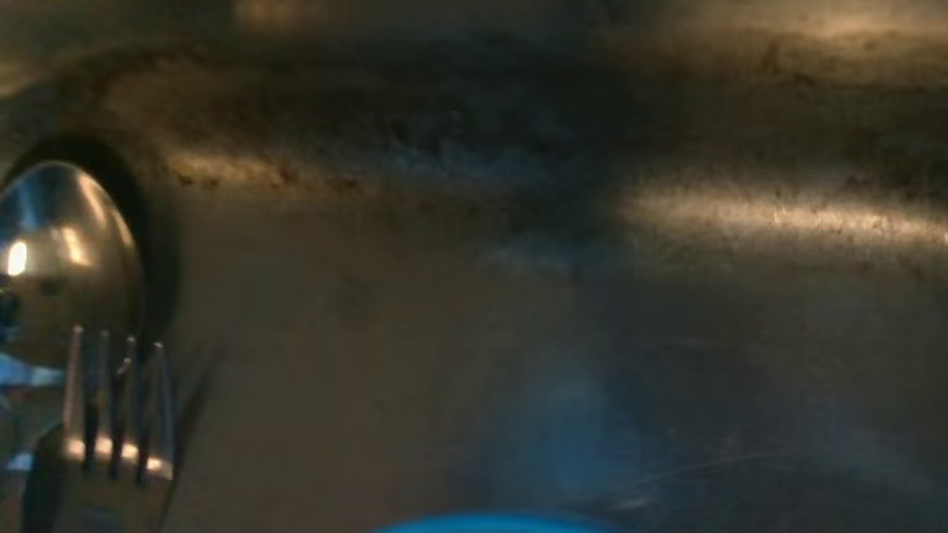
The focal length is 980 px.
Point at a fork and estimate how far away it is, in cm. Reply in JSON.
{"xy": [119, 464], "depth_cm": 25.4}
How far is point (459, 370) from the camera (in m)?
0.246
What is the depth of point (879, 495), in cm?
22.3
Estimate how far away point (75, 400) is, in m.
0.256
